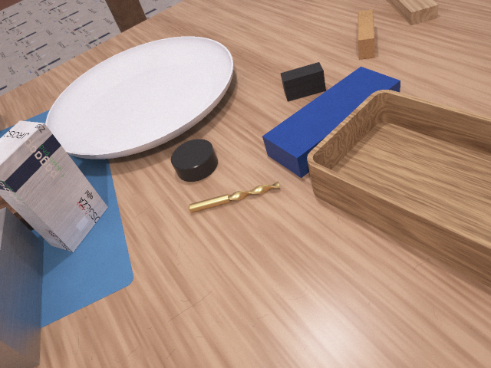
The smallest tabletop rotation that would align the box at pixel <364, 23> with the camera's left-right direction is 79 deg.
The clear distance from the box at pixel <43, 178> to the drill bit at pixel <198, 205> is 10 cm.
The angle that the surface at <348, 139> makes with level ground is 90 deg.
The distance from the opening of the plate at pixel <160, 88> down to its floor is 3 cm.
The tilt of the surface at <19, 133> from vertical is 90 deg.
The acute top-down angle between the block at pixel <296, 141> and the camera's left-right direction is 37 deg.
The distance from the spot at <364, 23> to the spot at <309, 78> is 12 cm.
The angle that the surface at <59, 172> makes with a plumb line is 0 deg.
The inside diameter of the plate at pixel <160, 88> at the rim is 26 cm.
